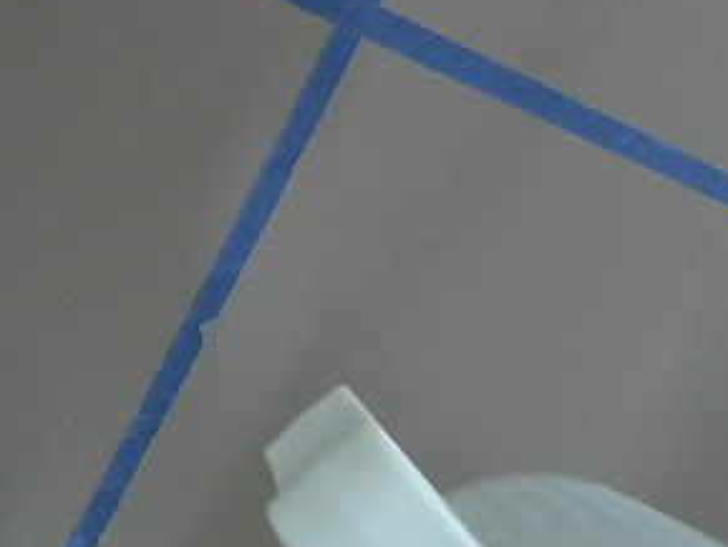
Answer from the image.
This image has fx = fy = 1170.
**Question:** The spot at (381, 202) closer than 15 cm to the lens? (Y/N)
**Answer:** N.

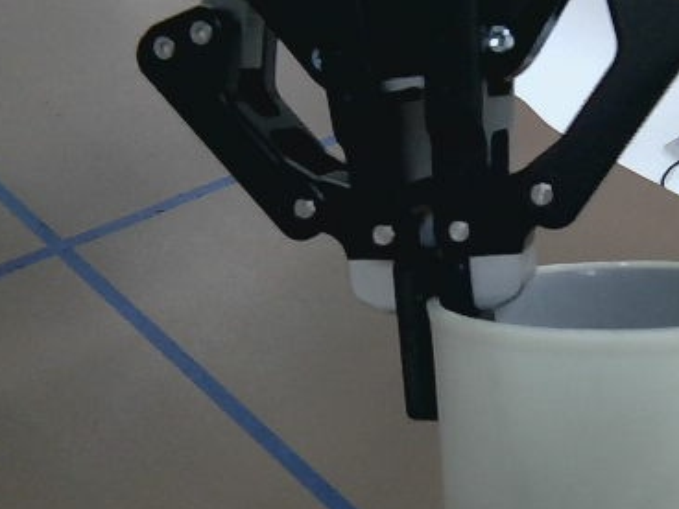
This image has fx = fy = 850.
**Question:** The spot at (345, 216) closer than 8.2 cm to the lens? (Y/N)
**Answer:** N.

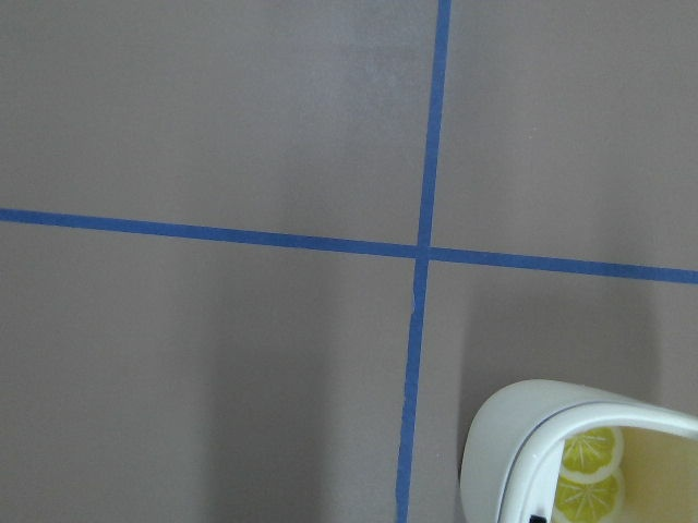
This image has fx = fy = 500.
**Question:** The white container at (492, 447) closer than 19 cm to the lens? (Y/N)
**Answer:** N.

